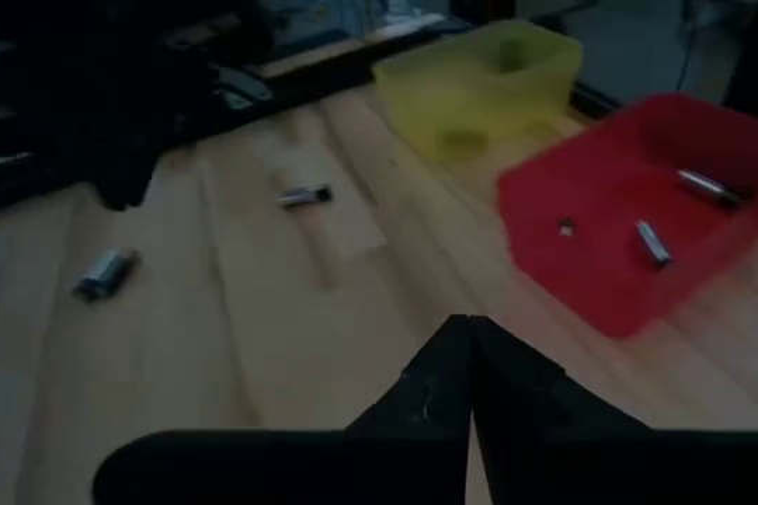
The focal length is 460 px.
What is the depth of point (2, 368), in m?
0.334
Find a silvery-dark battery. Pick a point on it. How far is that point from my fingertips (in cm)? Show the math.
Where the fingertips would meet: at (470, 332), depth ≈ 10.9 cm
Silvery-dark battery: at (98, 286), depth ≈ 36.6 cm
Forward = object depth - fingertip depth = 36.6 - 10.9 = 25.7 cm
Right of the fingertips ≈ -27.6 cm
Down from the fingertips ≈ 0.8 cm
Total distance = √(forward² + right² + down²) = √(25.7² + (-27.6)² + 0.8²) = 37.7 cm
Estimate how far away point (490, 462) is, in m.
0.084
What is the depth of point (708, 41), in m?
2.232
